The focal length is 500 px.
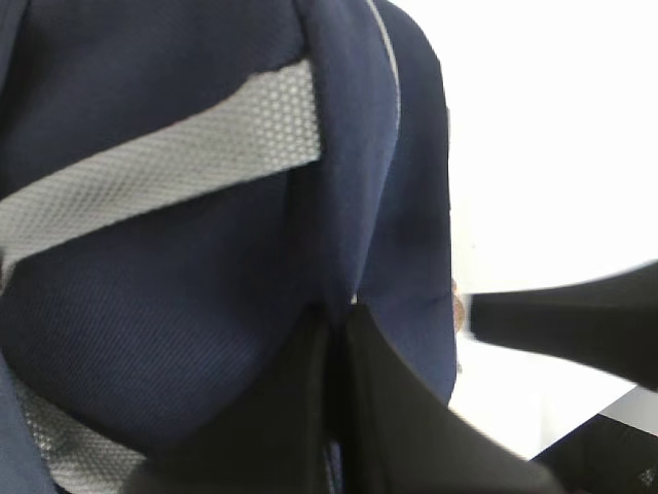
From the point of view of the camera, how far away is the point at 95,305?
0.120 m

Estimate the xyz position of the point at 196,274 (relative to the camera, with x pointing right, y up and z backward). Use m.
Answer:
(-0.033, -0.011, -0.127)

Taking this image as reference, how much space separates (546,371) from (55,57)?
568 millimetres

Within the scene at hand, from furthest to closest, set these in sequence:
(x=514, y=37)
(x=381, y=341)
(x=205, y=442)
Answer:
1. (x=514, y=37)
2. (x=381, y=341)
3. (x=205, y=442)

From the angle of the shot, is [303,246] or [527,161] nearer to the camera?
[303,246]

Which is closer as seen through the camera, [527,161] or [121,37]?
[121,37]

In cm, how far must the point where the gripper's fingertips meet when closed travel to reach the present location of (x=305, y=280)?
2.2

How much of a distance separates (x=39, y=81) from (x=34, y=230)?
36mm

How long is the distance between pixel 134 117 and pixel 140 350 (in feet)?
0.181

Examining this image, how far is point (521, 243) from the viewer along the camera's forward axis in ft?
1.761

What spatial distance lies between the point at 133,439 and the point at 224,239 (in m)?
0.055

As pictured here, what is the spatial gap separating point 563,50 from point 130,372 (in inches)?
21.61

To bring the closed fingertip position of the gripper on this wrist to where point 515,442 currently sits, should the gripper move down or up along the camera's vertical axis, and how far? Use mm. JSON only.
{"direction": "down", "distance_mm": 194}

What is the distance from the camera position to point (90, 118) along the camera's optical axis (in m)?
0.117

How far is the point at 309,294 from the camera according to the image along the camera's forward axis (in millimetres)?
129

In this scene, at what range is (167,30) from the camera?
0.117m

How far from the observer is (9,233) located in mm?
111

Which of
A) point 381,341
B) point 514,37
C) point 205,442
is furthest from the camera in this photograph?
point 514,37

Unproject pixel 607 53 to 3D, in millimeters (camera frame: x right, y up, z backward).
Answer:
(312, 198, -573)

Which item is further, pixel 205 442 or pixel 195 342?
pixel 195 342

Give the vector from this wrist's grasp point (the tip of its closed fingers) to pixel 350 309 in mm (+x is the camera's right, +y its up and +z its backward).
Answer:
(3, 14, 6)

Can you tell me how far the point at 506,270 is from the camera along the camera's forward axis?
20.83 inches

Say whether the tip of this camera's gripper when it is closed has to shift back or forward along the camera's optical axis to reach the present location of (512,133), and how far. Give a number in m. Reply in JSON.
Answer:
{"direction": "forward", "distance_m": 0.388}

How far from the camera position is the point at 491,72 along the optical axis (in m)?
0.482

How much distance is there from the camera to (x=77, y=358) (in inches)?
4.78

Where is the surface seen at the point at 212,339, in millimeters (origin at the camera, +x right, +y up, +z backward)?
(-29, -28, -128)

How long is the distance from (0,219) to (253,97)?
0.197 feet
